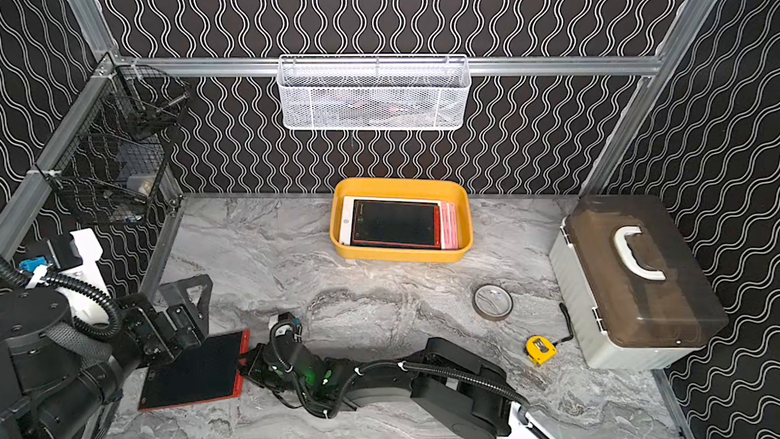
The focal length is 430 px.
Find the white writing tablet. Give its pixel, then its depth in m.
(348, 203), 1.180 m
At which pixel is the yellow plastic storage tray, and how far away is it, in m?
(457, 192), 1.152 m
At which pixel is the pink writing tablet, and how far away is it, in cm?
(450, 230), 112.5 cm
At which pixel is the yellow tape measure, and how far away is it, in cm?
(541, 352), 91.5 cm
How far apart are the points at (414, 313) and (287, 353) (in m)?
0.38
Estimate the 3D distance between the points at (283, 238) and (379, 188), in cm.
28.8
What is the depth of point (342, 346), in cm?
94.0
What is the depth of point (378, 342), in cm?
95.4
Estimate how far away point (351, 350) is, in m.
0.95
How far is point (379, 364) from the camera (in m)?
0.64
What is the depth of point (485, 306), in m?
1.01
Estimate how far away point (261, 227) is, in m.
1.15
